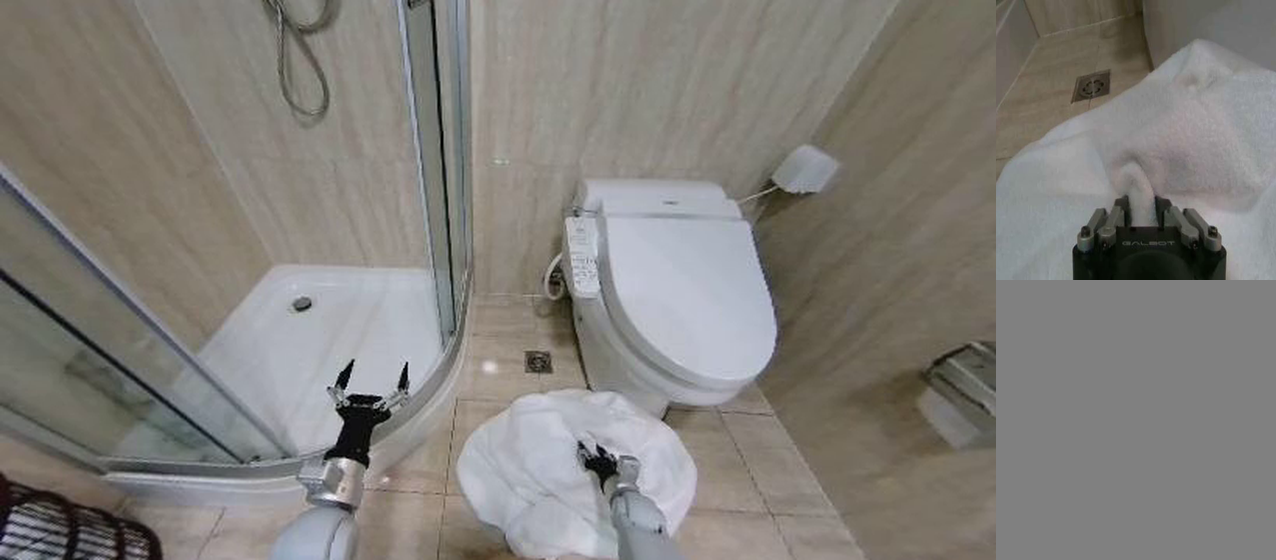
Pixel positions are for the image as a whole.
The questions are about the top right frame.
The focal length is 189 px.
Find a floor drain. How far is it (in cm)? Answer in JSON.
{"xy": [1091, 87], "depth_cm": 49.0}
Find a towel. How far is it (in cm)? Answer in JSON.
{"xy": [1189, 146], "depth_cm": 19.6}
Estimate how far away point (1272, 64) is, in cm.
23.6
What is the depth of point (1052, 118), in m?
0.439
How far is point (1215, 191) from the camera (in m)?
0.197
